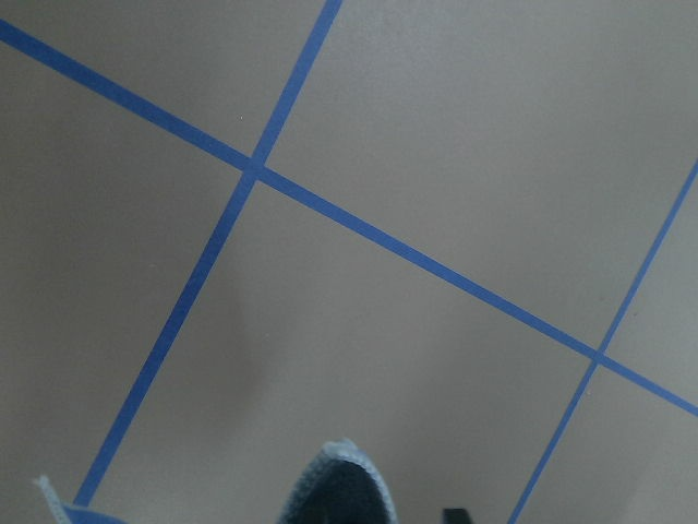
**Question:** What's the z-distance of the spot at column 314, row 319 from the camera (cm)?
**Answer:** 37.9

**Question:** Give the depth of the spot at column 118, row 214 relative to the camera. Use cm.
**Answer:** 30.9

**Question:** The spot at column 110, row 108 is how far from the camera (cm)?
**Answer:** 29.5

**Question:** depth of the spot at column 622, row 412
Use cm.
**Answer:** 55.2

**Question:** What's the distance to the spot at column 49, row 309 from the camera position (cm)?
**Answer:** 30.5

